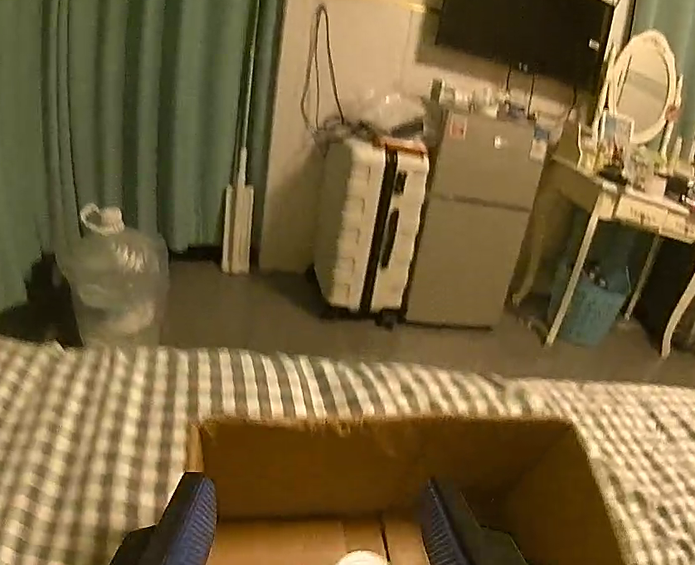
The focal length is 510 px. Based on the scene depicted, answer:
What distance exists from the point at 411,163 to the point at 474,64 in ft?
2.013

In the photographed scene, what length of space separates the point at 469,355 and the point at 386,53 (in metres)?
1.146

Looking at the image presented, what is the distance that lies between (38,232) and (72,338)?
0.604m

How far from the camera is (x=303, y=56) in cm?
177.1

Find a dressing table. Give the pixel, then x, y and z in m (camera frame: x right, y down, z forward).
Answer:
[641,204], at (1.082, -0.321, 1.654)

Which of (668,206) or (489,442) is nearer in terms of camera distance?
(489,442)

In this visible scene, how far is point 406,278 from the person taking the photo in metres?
1.767

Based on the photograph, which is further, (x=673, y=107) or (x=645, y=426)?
(x=673, y=107)

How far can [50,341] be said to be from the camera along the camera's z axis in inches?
56.27

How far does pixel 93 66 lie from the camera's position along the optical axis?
1670 millimetres

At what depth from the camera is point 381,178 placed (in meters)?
1.571

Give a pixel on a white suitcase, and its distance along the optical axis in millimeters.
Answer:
(371,229), 1653 millimeters

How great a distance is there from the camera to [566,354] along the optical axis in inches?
72.98

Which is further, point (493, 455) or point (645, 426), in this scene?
point (645, 426)

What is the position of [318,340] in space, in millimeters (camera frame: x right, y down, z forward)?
(-97, 196, 1717)

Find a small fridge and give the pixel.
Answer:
(471, 221)

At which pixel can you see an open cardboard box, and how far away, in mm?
(242, 461), 244 mm

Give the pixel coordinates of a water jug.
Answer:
[109, 279]

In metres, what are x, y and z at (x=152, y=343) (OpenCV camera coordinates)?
(-0.605, 0.180, 1.496)

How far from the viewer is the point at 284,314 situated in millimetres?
1825

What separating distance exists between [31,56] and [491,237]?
179.8 cm

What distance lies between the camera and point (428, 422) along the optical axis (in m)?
0.256
